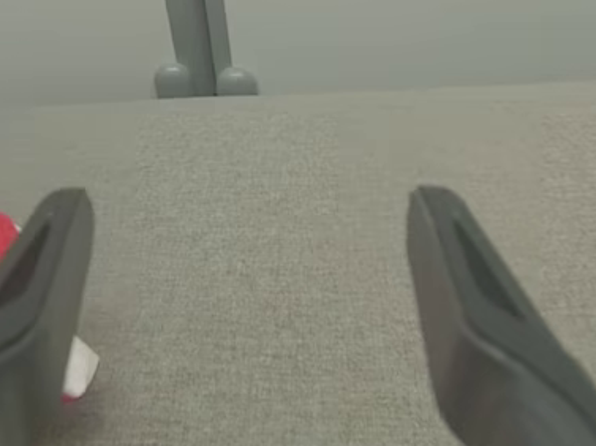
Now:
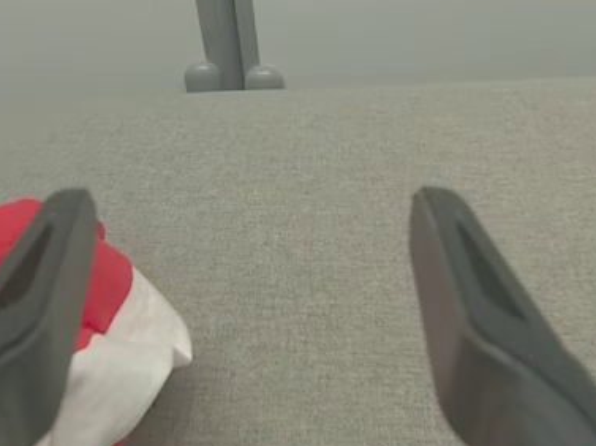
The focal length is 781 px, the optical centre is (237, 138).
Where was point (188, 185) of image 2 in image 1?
[147, 206]
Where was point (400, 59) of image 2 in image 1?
[378, 61]
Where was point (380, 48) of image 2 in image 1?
[357, 49]
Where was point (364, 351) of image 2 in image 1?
[335, 400]
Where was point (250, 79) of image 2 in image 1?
[222, 82]
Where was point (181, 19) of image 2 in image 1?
[150, 20]
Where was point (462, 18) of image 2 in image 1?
[442, 18]
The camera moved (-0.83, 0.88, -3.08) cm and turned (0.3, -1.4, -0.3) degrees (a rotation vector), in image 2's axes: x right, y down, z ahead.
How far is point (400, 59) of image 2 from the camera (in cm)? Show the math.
Match in image 1: (378, 61)
Lens distortion: small
With the camera's turn undone = (378, 61) rotated by (-0.3, 1.4, 0.3) degrees = (398, 66)
Disparity in y = 66 - 59 = 7 px, too small to triangulate
Depth: about 75.7 cm
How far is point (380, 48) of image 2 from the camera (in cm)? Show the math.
Match in image 1: (357, 49)
Lens distortion: small
With the camera's turn undone = (357, 49) rotated by (-0.3, 1.4, 0.3) degrees = (377, 53)
Disparity in y = 53 - 48 = 5 px, too small to triangulate
Depth: about 75.3 cm
